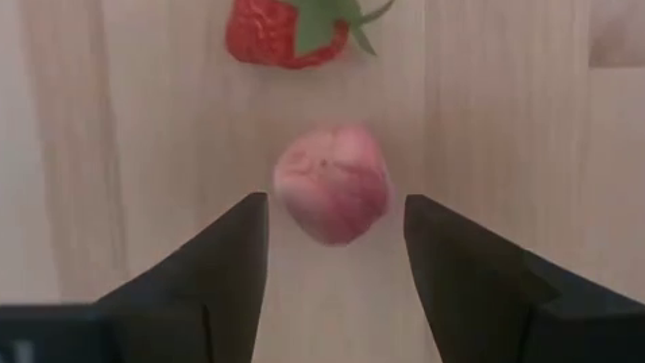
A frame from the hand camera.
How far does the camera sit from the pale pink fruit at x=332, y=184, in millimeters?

106 millimeters

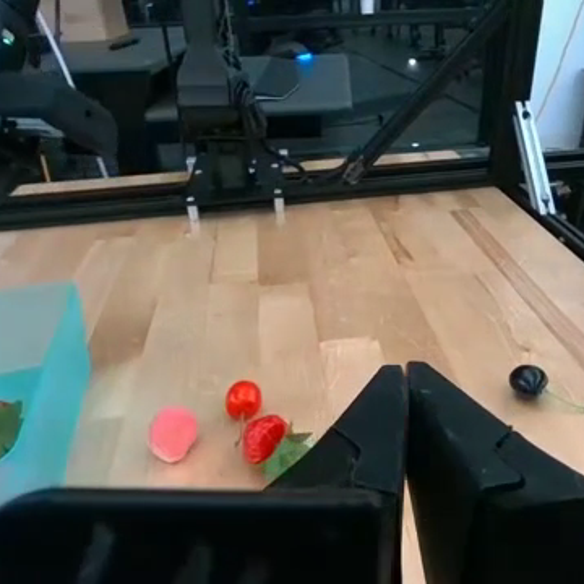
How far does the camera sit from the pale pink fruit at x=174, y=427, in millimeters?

319 millimeters

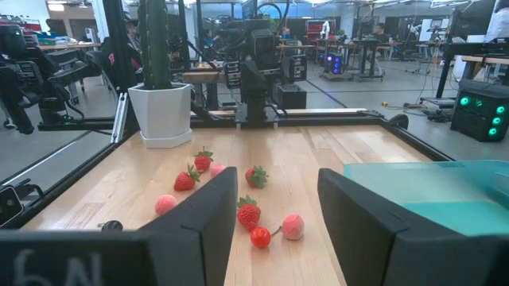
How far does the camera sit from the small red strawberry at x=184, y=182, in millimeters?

445 millimeters

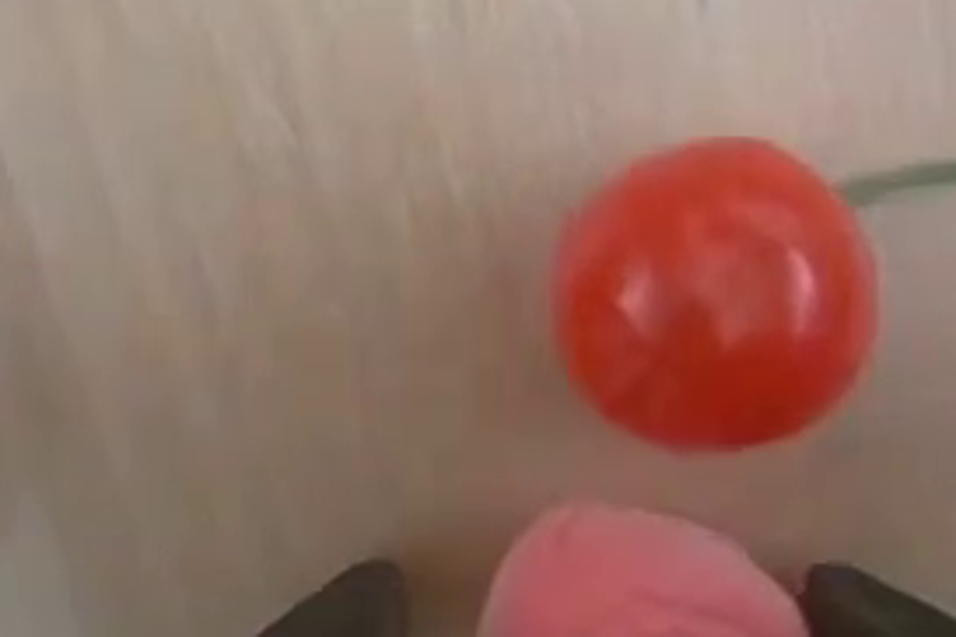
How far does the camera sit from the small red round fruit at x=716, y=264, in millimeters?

85 millimeters

